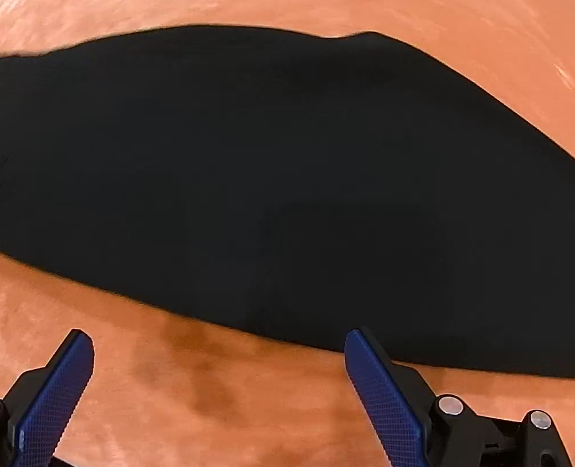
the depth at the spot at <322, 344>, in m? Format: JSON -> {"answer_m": 0.180}
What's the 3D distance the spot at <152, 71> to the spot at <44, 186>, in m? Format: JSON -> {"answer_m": 0.107}
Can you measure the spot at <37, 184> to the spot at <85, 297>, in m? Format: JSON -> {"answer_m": 0.079}
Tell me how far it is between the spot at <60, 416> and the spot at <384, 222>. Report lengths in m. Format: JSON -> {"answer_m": 0.184}
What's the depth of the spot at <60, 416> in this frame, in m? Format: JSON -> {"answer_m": 0.073}
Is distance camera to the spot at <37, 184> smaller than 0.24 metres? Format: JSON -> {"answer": true}
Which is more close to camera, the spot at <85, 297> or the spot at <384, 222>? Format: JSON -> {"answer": "spot at <85, 297>"}
